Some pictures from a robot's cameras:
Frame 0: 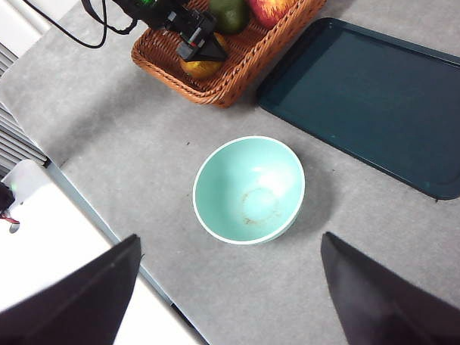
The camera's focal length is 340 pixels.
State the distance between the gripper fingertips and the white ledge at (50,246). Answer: ~43.0 centimeters
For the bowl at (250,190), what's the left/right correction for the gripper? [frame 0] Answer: Right: 2.3 centimeters
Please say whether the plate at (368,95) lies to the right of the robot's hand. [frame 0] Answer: Yes
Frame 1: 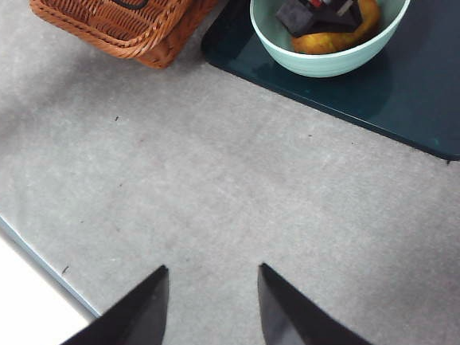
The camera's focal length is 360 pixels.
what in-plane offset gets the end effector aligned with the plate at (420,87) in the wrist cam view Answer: Right: 16.7 centimeters and up: 4.4 centimeters
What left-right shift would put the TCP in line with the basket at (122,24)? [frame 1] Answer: Left: 10.2 centimeters
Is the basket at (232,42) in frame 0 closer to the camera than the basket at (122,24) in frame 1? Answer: No
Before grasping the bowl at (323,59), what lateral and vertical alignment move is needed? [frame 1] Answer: Right: 8.1 centimeters and up: 6.6 centimeters
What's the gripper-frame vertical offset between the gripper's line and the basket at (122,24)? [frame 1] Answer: Up: 9.9 centimeters
